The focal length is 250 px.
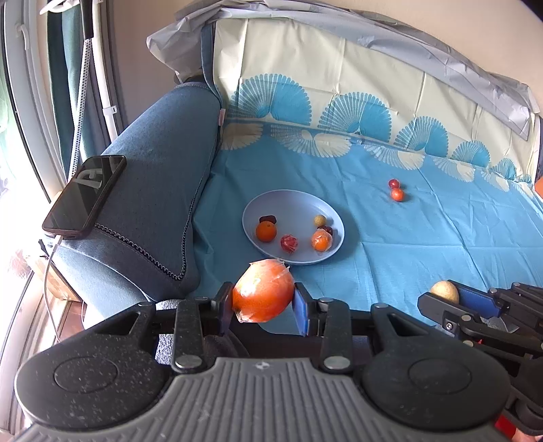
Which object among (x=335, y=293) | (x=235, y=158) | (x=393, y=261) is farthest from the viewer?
(x=235, y=158)

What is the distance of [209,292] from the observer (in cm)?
35.3

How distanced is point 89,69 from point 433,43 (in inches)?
48.14

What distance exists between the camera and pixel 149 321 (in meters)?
0.081

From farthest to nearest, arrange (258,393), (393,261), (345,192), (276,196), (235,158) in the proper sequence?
(235,158), (345,192), (276,196), (393,261), (258,393)

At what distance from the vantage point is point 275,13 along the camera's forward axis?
21.74 inches

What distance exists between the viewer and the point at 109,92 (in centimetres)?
65.1

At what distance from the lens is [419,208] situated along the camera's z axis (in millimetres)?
590

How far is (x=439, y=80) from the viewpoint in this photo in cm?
64.4

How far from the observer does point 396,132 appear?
778 millimetres

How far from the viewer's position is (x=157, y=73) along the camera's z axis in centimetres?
82.5

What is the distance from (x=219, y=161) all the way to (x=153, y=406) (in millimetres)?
663

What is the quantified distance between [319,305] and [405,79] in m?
0.906

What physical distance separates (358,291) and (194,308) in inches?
14.88

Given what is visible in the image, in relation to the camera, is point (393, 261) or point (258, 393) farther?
point (393, 261)

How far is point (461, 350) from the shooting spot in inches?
2.09

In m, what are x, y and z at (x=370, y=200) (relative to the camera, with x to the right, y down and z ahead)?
(0.266, -0.067, 0.597)

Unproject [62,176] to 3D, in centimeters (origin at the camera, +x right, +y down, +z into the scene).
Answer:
(-88.7, -22.1, 83.1)

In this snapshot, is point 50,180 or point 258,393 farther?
point 50,180

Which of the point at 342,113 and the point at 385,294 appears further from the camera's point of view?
the point at 342,113

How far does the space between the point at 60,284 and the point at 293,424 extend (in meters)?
1.018

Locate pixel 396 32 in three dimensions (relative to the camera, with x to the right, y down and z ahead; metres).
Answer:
(0.459, -0.677, 0.590)

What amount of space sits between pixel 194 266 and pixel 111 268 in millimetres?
149
